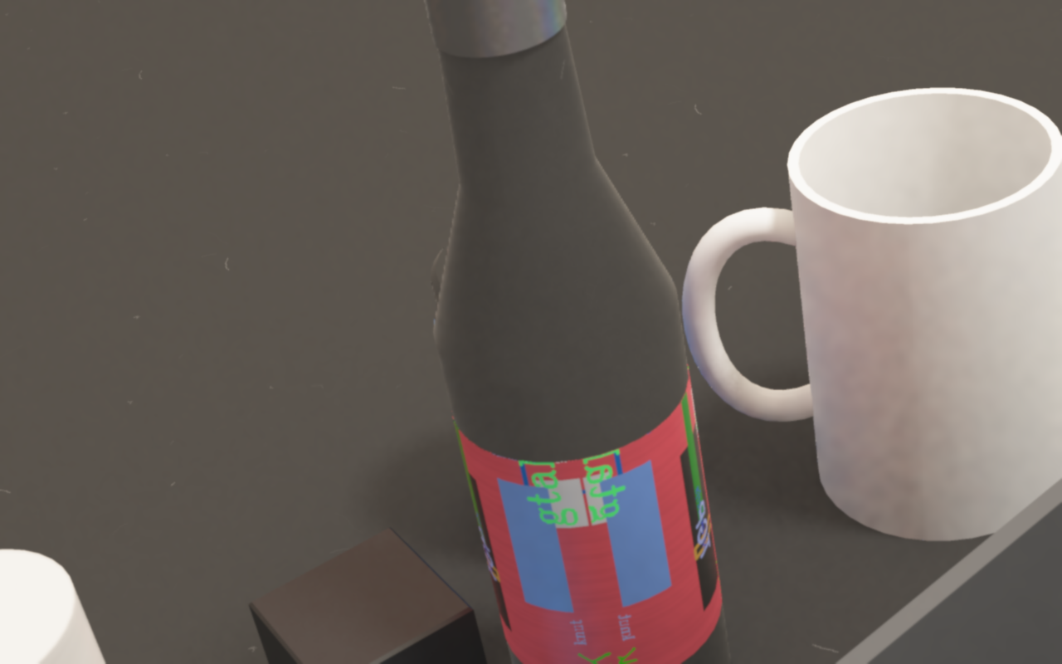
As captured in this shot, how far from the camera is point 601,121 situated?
0.81 m

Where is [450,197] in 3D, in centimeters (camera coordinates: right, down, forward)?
(-3.4, -5.8, 78.0)

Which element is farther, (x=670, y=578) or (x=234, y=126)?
(x=234, y=126)

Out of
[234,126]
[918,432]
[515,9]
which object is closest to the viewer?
[515,9]

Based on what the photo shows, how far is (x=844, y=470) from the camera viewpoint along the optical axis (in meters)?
0.56

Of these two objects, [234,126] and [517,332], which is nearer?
[517,332]

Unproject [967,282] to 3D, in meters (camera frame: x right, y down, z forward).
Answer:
(0.120, -0.014, 0.501)

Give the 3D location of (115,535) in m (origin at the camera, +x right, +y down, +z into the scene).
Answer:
(-0.143, 0.070, 0.624)

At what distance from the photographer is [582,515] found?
1.439ft

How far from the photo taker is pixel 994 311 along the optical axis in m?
0.51

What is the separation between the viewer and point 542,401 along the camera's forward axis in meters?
0.42

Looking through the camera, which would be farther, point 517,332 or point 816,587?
point 816,587

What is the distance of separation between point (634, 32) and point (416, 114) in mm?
118

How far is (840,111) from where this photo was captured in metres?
0.55

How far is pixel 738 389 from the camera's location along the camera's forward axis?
1.875 ft

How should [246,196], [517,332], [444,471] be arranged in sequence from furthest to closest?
[246,196] → [444,471] → [517,332]

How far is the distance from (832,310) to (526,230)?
14.8 centimetres

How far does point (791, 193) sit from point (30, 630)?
336 millimetres

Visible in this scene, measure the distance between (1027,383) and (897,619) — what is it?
7.30 inches

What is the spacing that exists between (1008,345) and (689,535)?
122 millimetres

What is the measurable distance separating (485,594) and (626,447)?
152mm

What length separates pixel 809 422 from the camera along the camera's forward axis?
61.2cm

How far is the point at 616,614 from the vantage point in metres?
0.46
